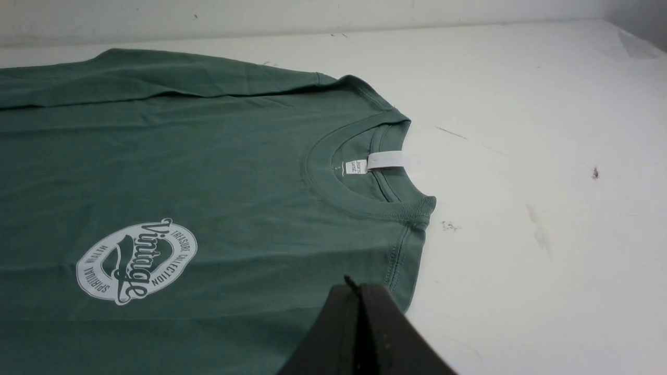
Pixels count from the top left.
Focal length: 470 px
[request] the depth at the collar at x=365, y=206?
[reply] Roughly 43.4 centimetres.
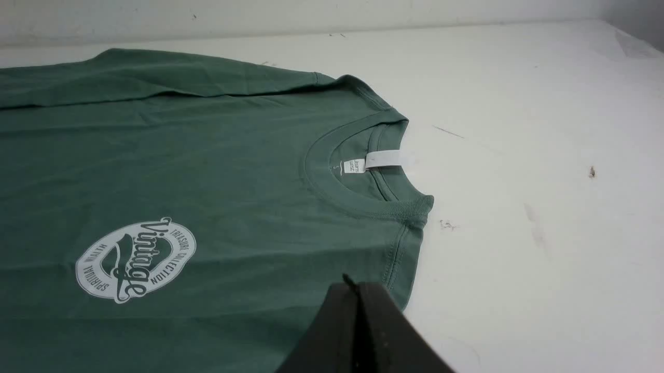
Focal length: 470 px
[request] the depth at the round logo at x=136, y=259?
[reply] Roughly 36.7 centimetres.
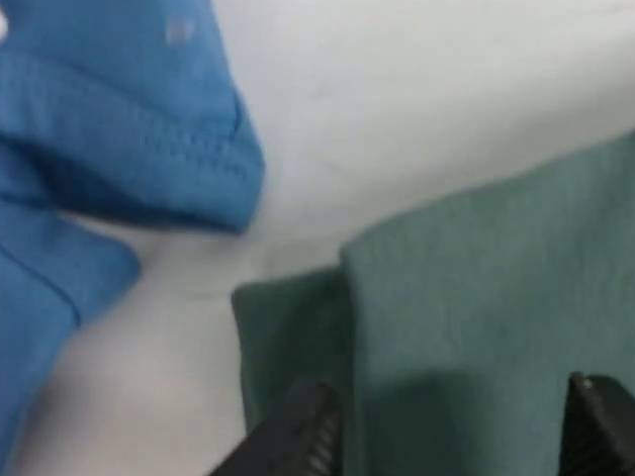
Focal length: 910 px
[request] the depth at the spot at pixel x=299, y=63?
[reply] Roughly 16.3 centimetres.
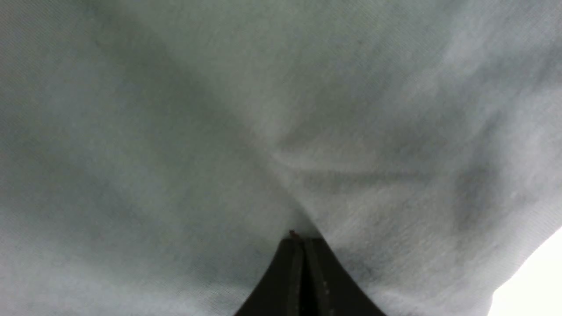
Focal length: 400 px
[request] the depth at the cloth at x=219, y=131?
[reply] Roughly 10.6 centimetres.
